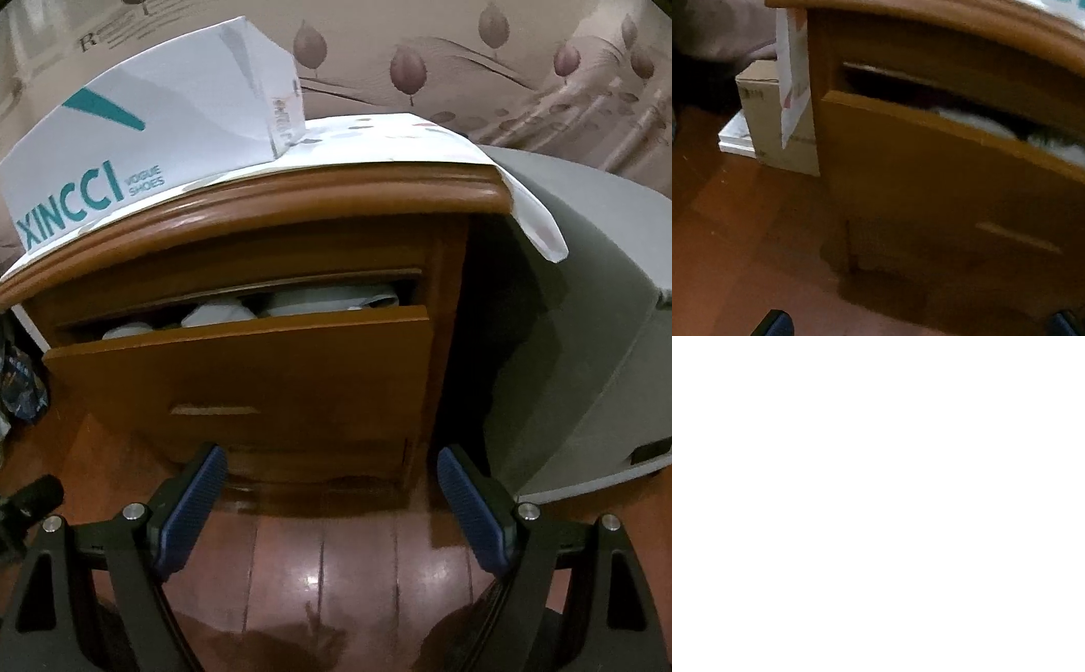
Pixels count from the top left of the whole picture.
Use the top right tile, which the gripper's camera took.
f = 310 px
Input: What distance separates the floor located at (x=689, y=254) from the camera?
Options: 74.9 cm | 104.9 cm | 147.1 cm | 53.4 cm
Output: 53.4 cm
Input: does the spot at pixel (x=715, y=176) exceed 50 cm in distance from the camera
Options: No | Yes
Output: Yes
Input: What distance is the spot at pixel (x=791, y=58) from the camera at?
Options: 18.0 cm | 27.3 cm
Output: 27.3 cm
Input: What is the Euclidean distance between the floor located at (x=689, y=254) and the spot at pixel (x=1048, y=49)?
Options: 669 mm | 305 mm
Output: 669 mm
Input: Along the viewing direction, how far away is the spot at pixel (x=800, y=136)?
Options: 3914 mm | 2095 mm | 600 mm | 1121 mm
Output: 600 mm
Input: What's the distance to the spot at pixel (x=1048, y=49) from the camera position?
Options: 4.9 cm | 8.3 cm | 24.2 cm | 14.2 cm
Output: 14.2 cm
